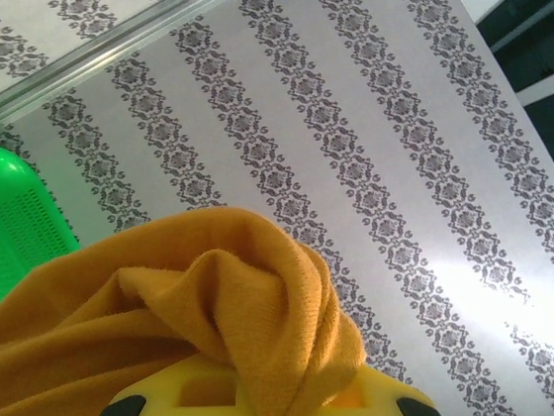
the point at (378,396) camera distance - 0.06 m
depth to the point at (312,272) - 0.08 m
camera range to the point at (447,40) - 0.72 m
